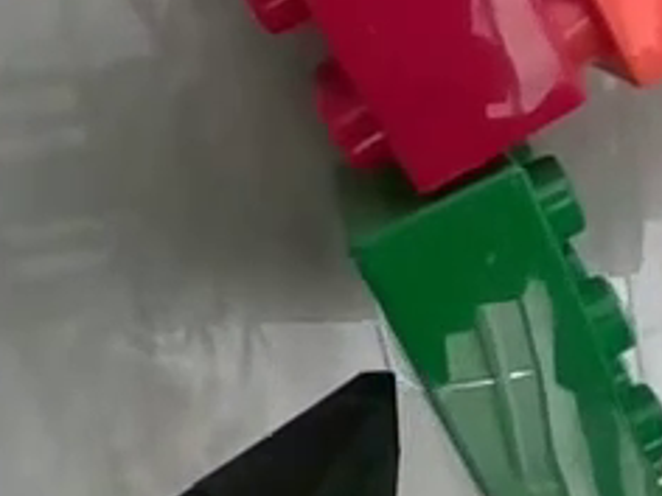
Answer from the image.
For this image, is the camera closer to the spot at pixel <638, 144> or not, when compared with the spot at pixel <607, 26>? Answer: No.
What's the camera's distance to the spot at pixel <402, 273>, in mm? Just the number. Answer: 94
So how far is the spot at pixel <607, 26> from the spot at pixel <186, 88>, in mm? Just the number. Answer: 55
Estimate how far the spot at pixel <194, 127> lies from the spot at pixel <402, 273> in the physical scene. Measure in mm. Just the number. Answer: 40
